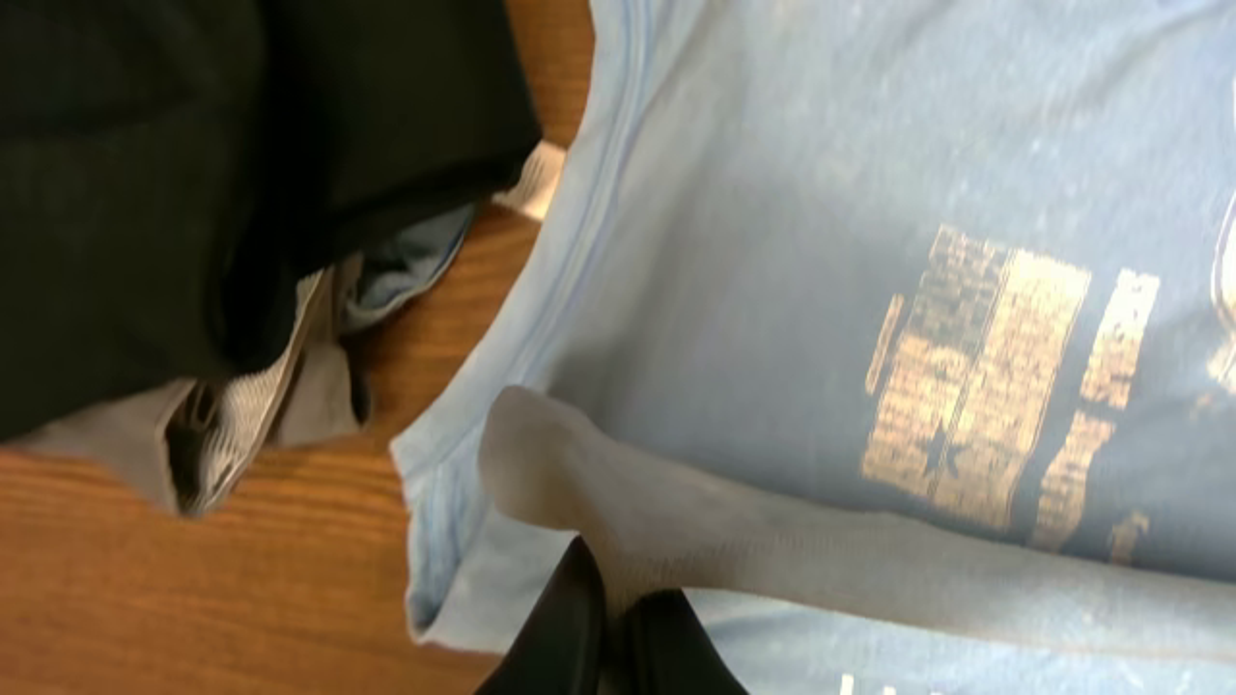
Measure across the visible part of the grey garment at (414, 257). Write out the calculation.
Physical size ≈ 5.7 cm
Endpoints: (345, 305), (474, 217)
Size in the image = √((474 − 345)² + (305 − 217)²) = 156 px
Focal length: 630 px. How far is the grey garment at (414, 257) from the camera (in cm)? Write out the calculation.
Depth = focal length × physical size ÷ size in the image = 630 × 5.7 ÷ 156 = 23.0 cm
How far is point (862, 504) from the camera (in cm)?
21.5
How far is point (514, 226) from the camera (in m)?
0.234
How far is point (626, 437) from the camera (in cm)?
22.6
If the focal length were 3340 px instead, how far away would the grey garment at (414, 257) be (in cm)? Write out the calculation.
Depth = focal length × physical size ÷ size in the image = 3340 × 5.7 ÷ 156 = 122.0 cm
